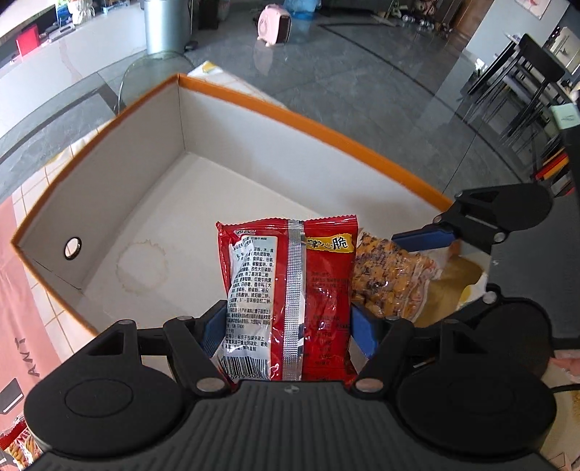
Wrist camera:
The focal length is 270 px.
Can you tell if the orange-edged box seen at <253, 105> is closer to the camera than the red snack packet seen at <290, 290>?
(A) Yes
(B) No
(B)
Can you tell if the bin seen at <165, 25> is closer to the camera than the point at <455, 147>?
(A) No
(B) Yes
(B)
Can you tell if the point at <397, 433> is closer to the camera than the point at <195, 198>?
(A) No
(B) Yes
(B)
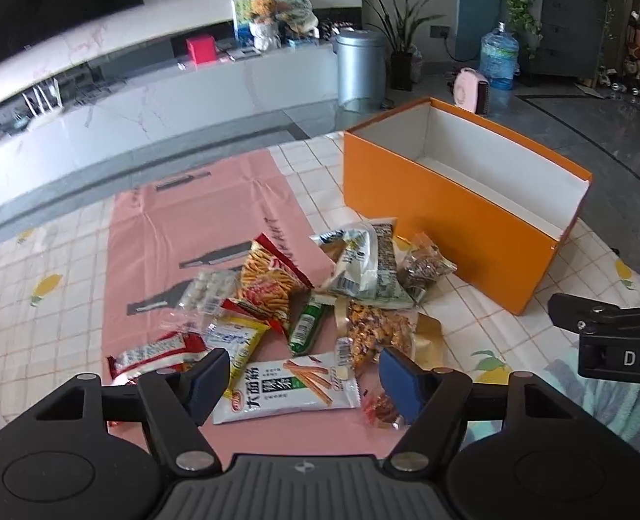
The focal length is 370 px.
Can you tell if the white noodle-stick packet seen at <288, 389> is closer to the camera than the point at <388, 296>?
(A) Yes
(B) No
(A)
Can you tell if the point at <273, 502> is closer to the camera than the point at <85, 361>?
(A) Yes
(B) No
(A)
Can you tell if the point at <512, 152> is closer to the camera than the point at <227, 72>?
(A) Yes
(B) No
(A)
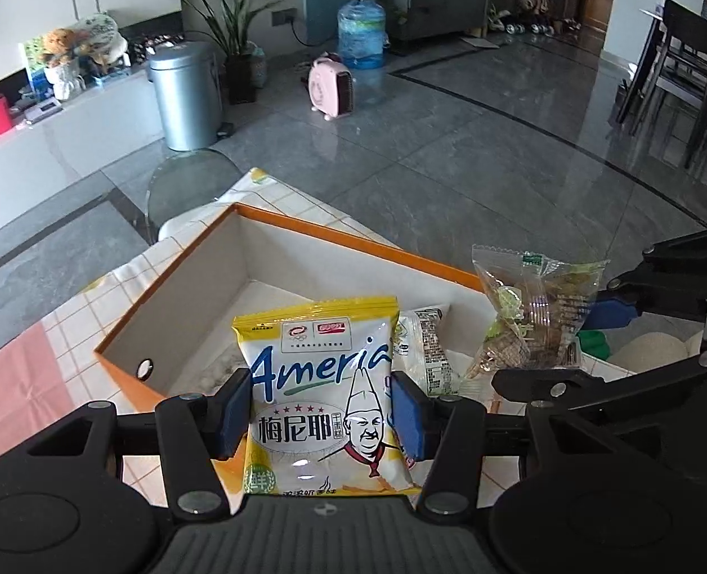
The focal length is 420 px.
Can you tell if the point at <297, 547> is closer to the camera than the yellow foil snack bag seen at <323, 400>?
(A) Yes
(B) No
(A)
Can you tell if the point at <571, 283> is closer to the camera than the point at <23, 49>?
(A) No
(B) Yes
(B)
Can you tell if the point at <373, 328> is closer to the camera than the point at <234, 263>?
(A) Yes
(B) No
(A)
